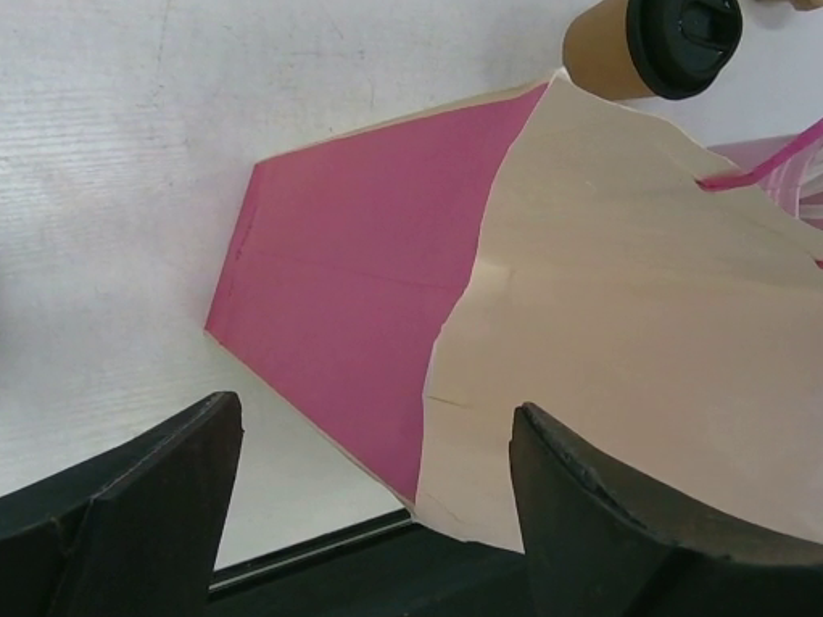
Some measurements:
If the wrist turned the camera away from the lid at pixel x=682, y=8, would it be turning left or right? left
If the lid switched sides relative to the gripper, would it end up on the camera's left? yes
